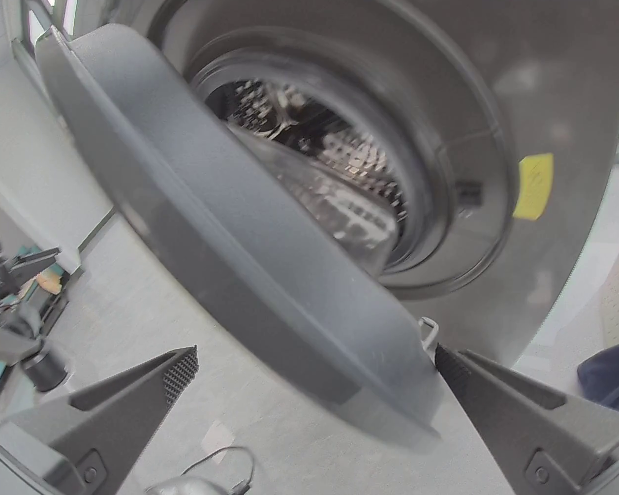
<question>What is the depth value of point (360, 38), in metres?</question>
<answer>0.119 metres</answer>
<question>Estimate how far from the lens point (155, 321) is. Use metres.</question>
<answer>1.078 metres</answer>
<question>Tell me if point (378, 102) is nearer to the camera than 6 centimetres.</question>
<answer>no</answer>
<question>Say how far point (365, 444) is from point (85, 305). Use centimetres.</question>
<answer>227.4 centimetres</answer>
